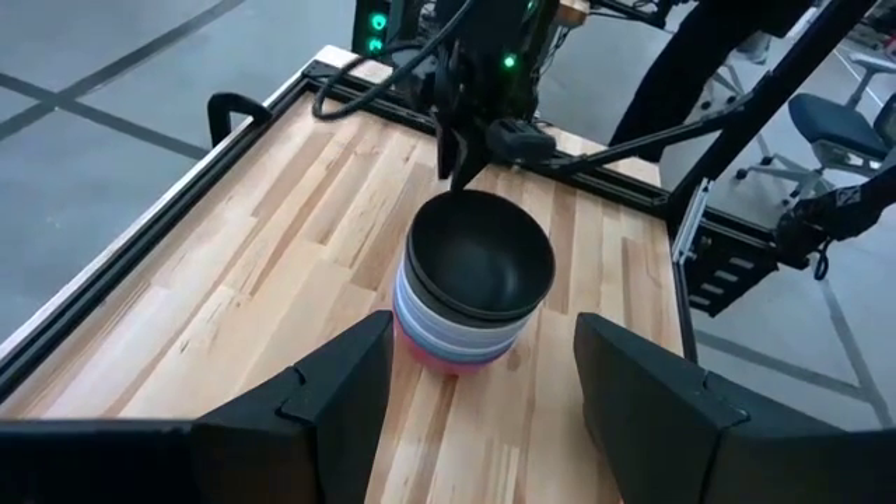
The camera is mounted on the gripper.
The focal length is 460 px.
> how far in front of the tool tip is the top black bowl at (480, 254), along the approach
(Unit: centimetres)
about 32.2 cm
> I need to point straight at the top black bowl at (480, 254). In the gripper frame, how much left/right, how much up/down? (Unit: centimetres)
right by 1.8 cm, then down by 9.5 cm
